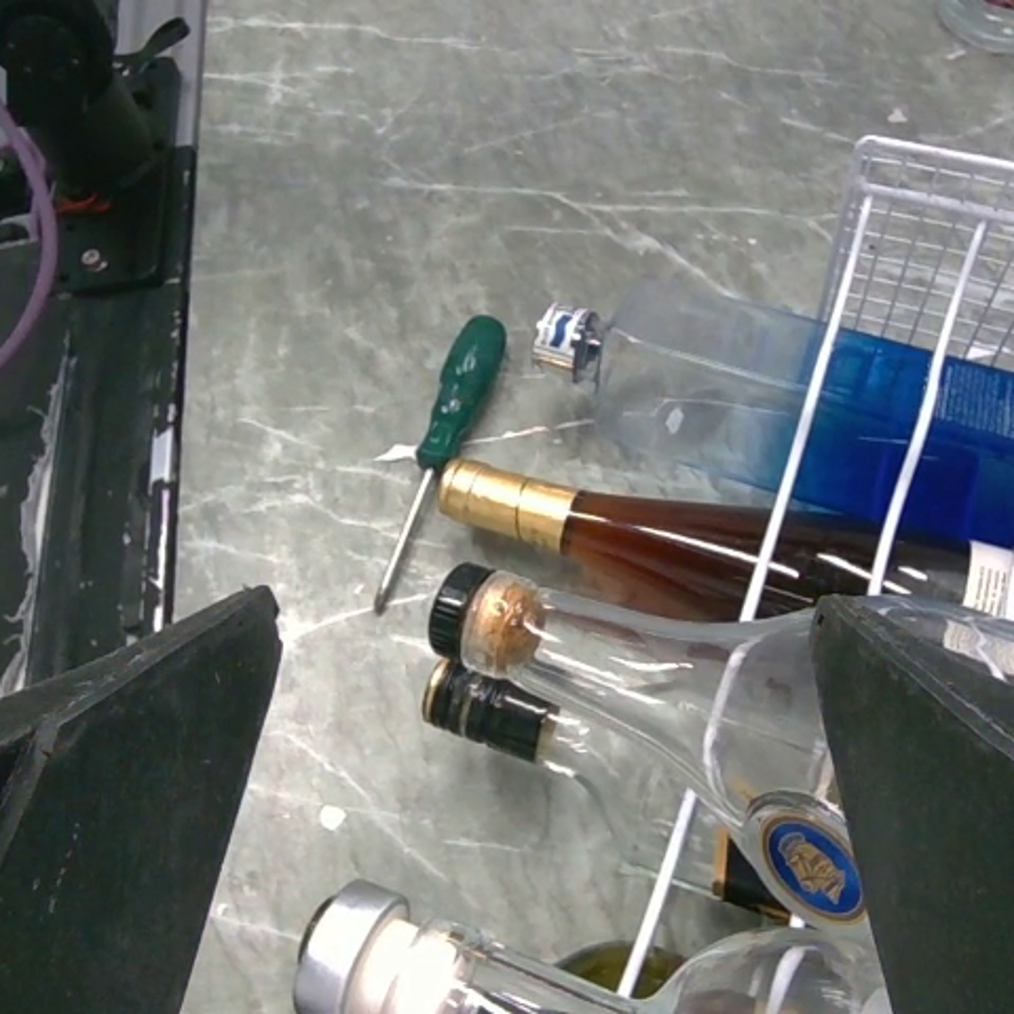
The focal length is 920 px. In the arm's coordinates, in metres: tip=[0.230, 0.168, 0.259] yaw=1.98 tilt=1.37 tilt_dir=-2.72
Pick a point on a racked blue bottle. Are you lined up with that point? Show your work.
Racked blue bottle: pixel (691, 364)
Spot straight below the gripper: (599, 846)
Error right in the image ≈ 0.043 m
Error up in the image ≈ 0.181 m
Image right, in the arm's axes = (cos(yaw), sin(yaw)) = (cos(1.98), sin(1.98)) = (-0.398, 0.917)
Image up, in the arm's axes = (-sin(yaw), cos(yaw)) = (-0.917, -0.398)
Move = error right * image right + error up * image up = 0.043 * (-0.398, 0.917) + 0.181 * (-0.917, -0.398) = (-0.183, -0.033) m
Goal = tip + move = (0.230, 0.168) + (-0.183, -0.033) = (0.047, 0.135) m
Length of the move = sqrt((-0.183)^2 + (-0.033)^2) = 0.186 m
Lined up (within 0.02 m)? 0.186 >= 0.02, so no
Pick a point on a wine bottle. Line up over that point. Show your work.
Wine bottle: pixel (666, 550)
Spot straight below the gripper: (599, 846)
Error right in the image ≈ 0.031 m
Error up in the image ≈ 0.110 m
Image right, in the arm's axes = (cos(yaw), sin(yaw)) = (cos(1.98), sin(1.98)) = (-0.398, 0.917)
Image up, in the arm's axes = (-sin(yaw), cos(yaw)) = (-0.917, -0.398)
Move = error right * image right + error up * image up = 0.031 * (-0.398, 0.917) + 0.110 * (-0.917, -0.398) = (-0.113, -0.015) m
Goal = tip + move = (0.230, 0.168) + (-0.113, -0.015) = (0.117, 0.153) m
Length of the move = sqrt((-0.113)^2 + (-0.015)^2) = 0.114 m
Lined up before moving (within 0.02 m)? 0.114 >= 0.02, so no
